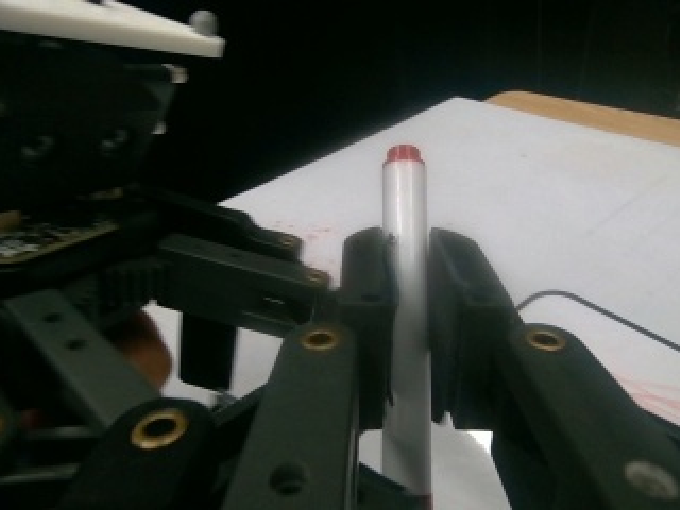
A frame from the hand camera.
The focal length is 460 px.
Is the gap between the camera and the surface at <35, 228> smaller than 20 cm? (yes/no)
yes
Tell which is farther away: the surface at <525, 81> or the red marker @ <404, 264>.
surface at <525, 81>
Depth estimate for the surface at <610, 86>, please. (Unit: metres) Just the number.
1.252
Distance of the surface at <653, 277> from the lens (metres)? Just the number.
0.261
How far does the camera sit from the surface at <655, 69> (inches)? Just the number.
47.6
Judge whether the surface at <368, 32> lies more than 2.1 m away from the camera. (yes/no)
no
